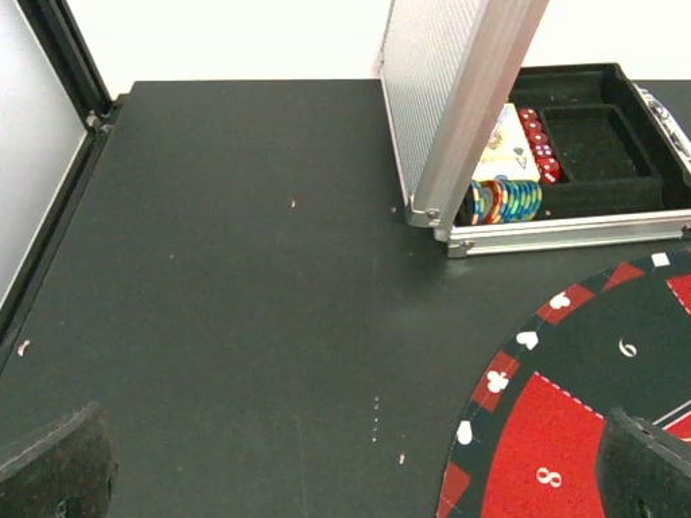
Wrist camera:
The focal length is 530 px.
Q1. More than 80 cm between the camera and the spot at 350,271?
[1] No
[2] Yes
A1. 1

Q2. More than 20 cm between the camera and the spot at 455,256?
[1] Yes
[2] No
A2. 1

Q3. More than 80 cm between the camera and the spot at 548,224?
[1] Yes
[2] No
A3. 2

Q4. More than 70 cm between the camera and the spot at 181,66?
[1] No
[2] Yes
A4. 1

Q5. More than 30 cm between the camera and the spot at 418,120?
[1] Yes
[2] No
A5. 1

